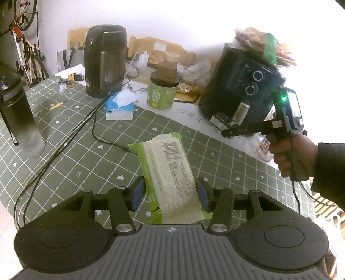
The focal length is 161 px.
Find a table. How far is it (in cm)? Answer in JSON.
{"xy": [71, 155], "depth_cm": 35.7}
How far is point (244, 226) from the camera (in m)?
0.06
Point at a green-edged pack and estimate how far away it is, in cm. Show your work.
Position in the image: (170, 172)
Edges: (146, 187), (193, 174)
Apparent size = sqrt((193 - 146)**2 + (187 - 174)**2) = 49 px
True size ~ 4.3 cm
Distance = focal length * true size / apparent size = 161 * 4.3 / 49 = 14.1 cm
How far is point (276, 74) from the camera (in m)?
0.37
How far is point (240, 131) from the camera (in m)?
0.30
